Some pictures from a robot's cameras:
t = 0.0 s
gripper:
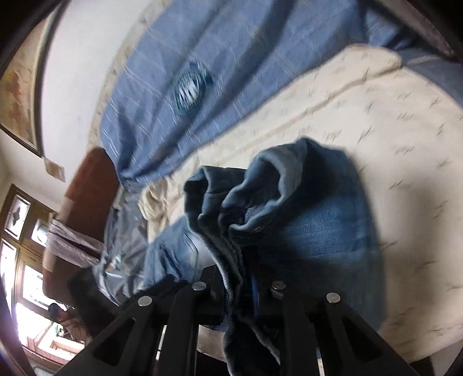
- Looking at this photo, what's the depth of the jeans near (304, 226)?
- about 14.9 centimetres
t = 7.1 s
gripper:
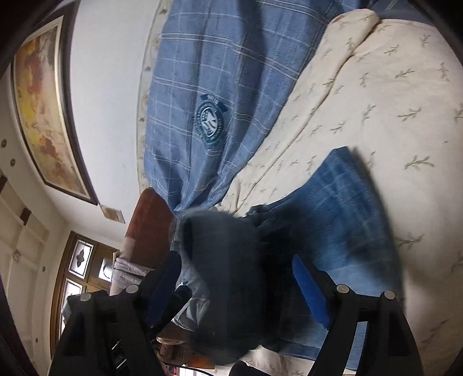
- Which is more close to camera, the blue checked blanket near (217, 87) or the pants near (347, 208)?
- the pants
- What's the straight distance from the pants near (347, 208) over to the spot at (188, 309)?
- about 61.7 centimetres
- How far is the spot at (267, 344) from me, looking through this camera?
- about 17.3 centimetres
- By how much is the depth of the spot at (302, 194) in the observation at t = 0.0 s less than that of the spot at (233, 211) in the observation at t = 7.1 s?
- 41.6 centimetres
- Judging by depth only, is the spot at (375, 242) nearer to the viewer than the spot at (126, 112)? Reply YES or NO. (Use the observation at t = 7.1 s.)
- YES
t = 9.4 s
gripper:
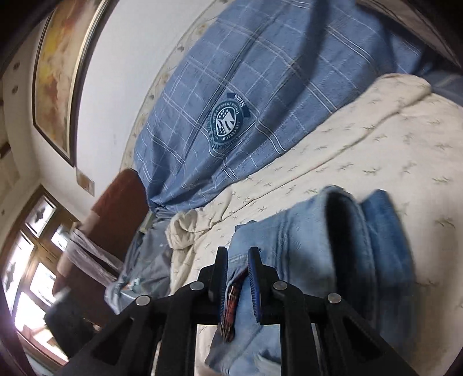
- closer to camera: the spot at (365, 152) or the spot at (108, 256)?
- the spot at (365, 152)
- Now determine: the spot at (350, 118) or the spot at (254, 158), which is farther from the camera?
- the spot at (254, 158)
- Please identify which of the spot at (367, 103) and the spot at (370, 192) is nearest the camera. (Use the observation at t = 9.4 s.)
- the spot at (370, 192)
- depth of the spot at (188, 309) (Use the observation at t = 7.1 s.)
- about 54.1 centimetres
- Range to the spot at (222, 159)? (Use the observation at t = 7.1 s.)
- about 53.4 centimetres
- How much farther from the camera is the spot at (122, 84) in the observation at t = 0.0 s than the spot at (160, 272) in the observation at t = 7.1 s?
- 33.4 centimetres
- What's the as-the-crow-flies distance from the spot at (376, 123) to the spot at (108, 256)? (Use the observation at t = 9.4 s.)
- about 114.2 centimetres
